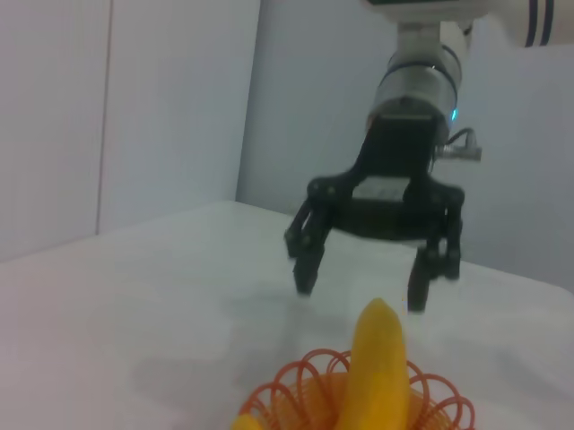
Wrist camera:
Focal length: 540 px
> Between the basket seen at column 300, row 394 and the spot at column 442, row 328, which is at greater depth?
It's the spot at column 442, row 328.
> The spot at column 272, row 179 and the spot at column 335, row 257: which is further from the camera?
The spot at column 272, row 179 is farther.
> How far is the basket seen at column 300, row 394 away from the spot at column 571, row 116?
Somewhere around 63.3 centimeters.
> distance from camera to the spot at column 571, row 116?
Around 77.9 centimeters.
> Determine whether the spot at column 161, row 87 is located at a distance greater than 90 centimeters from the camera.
No
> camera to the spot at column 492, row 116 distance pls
81.5 centimeters or so.
